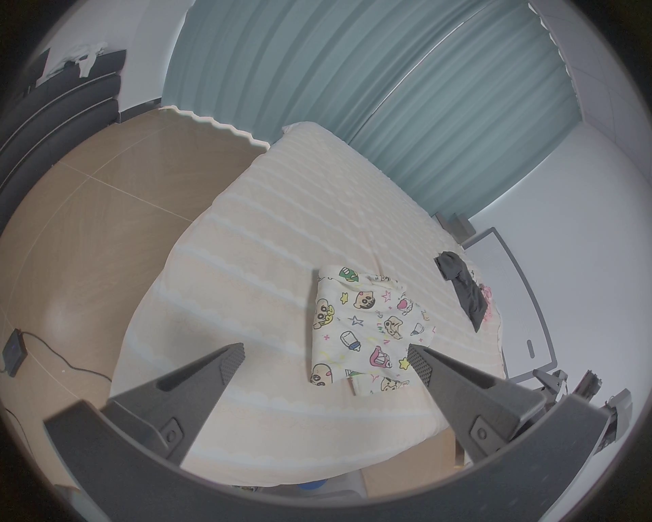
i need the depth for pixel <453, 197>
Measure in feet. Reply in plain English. I'd estimate 5.2 feet.
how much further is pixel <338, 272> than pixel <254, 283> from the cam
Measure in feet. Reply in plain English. Depth difference is 0.2 feet.
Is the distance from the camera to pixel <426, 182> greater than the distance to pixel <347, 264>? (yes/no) Yes
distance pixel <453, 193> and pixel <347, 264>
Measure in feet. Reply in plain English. It's about 6.2 feet.
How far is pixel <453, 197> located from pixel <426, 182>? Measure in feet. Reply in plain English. About 1.4 feet.
